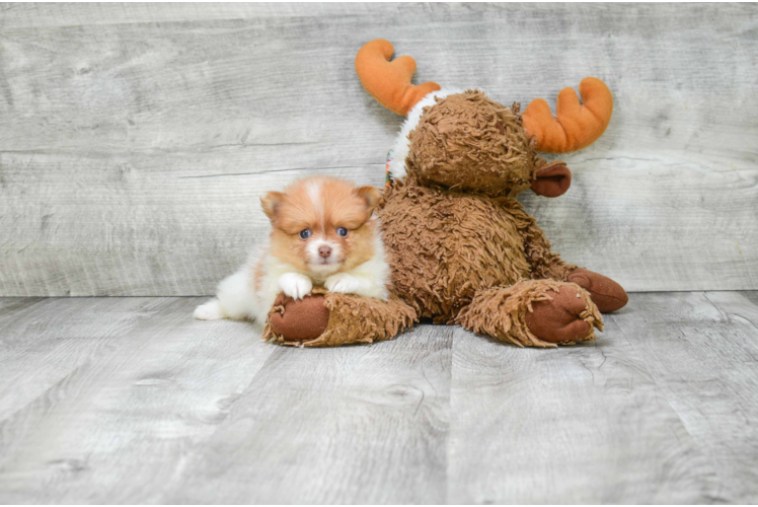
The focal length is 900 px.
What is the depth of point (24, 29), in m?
0.938
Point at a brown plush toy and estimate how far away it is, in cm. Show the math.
Pixel: (468, 219)
Edge pixels: (389, 338), (584, 79)
Apparent size = √((584 - 389)² + (338 - 79)²) = 324 px
Physical size ≈ 29.0 cm
Distance from the camera = focal length · physical size / apparent size = 900 · 29.0 / 324 = 80.6 cm
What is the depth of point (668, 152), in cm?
90.6
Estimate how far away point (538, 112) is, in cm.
85.6
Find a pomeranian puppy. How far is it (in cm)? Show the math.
Pixel: (308, 249)
Edge pixels: (199, 318), (381, 195)
Apparent size = √((381 - 199)² + (318 - 195)²) = 220 px
Physical size ≈ 18.7 cm
Distance from the camera = focal length · physical size / apparent size = 900 · 18.7 / 220 = 76.5 cm
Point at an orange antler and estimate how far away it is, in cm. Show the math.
Pixel: (571, 118)
Edge pixels: (530, 134), (612, 97)
Apparent size = √((612 - 530)² + (134 - 97)²) = 90 px
Physical size ≈ 8.6 cm
Distance from the camera = focal length · physical size / apparent size = 900 · 8.6 / 90 = 86.0 cm
